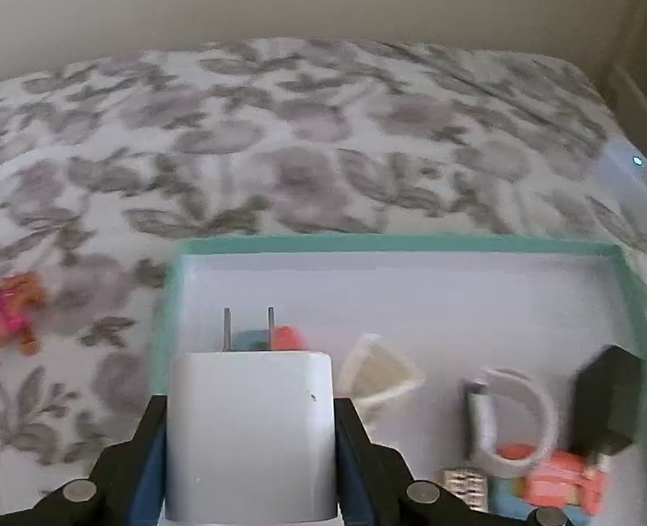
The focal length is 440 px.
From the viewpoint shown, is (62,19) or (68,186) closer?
(68,186)

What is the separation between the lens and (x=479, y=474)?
7.67 inches

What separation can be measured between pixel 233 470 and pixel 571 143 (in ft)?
1.33

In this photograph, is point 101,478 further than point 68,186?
No

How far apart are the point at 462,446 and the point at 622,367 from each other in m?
0.10

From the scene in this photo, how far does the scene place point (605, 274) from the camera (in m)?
0.28

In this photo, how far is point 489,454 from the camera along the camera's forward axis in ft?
0.59

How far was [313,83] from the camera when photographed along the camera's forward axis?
37.7 centimetres

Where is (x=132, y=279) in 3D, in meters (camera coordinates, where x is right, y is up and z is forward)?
(-0.122, -0.010, 0.265)

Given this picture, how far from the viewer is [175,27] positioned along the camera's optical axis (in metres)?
0.42

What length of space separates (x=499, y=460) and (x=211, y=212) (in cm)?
23.3

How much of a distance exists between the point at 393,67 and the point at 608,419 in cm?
34.9

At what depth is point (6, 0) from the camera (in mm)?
349

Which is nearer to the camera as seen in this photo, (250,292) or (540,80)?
(250,292)

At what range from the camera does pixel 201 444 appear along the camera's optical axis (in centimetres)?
9.0

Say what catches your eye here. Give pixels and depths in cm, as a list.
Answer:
- clip (379,372): 18.9 cm
- adapter (605,397): 19.2 cm
- watch (511,418): 22.7 cm
- charger (253,432): 9.3 cm
- bed (165,143): 33.2 cm

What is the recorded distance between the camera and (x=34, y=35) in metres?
0.39

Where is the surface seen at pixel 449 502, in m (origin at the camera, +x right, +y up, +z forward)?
(0.026, -0.045, 0.074)
